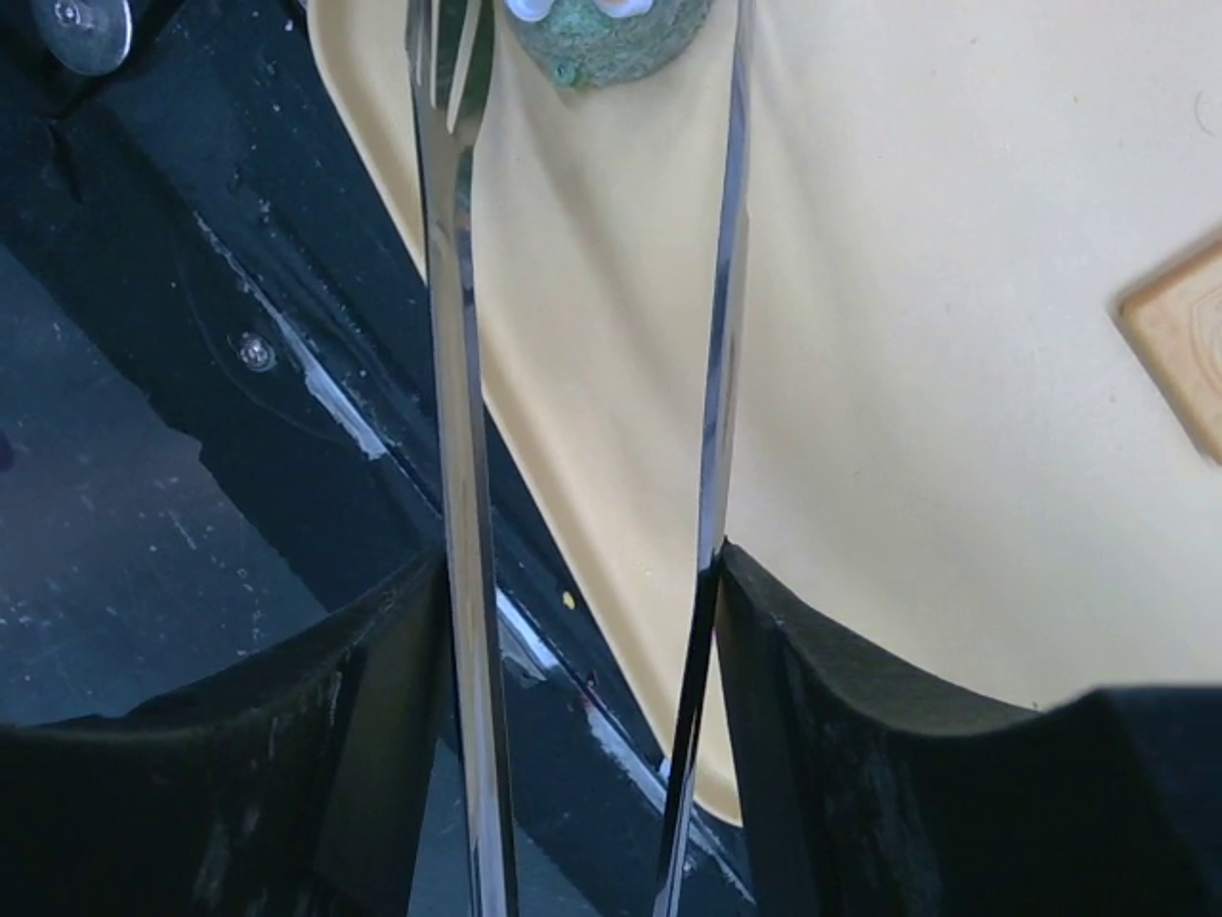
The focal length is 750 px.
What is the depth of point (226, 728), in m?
0.063
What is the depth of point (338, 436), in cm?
24.8
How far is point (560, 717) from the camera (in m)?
0.274
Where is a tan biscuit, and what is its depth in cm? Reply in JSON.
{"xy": [1184, 344], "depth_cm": 18.9}
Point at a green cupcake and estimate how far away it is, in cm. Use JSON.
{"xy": [606, 37], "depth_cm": 17.0}
